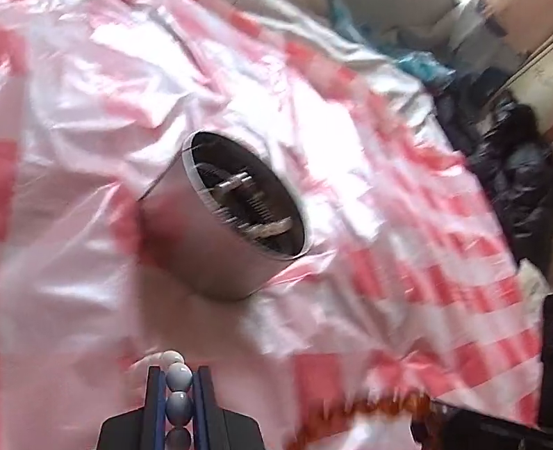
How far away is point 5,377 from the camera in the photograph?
0.134 metres

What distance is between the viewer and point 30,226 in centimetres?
17.5

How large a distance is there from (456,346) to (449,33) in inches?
48.17

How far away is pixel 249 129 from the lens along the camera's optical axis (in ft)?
1.346

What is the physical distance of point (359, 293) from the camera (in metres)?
0.366

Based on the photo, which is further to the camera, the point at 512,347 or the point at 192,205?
the point at 512,347

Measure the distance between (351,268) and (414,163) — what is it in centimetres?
56.0

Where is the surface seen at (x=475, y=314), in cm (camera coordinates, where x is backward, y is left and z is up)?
(-65.7, -34.2, -13.5)

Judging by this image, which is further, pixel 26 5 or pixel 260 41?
pixel 260 41

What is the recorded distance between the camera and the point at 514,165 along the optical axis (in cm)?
103.5

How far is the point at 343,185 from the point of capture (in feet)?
1.608

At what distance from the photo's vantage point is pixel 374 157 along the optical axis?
68.8cm

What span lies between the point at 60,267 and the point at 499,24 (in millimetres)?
1554

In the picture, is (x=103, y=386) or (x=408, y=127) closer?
(x=103, y=386)

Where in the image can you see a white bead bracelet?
[178, 407]

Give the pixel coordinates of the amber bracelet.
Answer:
(355, 411)

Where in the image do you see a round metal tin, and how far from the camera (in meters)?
(224, 243), 0.224 meters

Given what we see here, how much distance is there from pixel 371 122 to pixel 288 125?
1.105 ft

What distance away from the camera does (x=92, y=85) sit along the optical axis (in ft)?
0.863

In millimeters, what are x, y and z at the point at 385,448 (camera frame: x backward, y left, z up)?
(-279, -89, -157)
